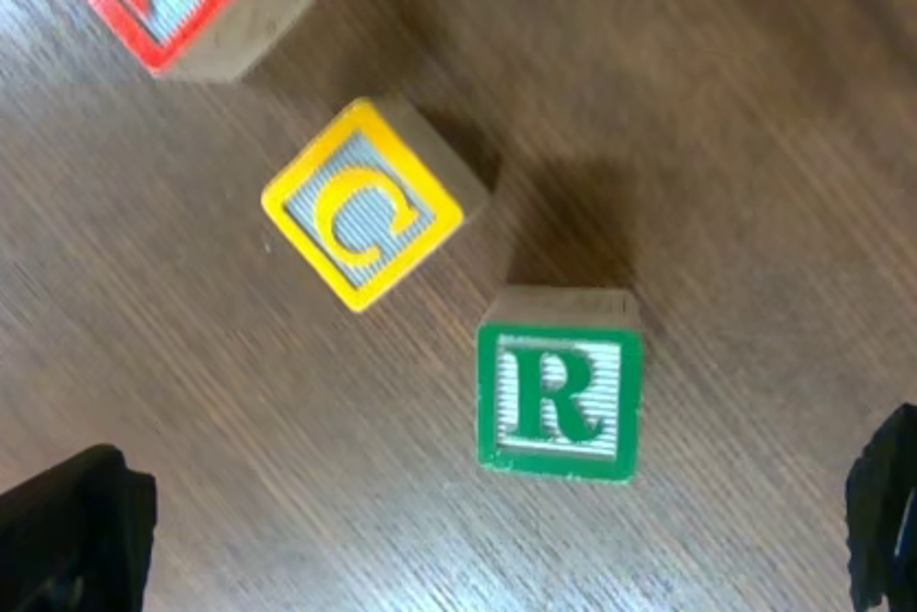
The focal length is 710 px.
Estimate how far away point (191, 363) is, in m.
0.182
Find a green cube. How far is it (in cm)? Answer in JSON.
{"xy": [556, 338], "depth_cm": 12.9}
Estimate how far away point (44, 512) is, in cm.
7.3
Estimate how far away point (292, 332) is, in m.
0.175
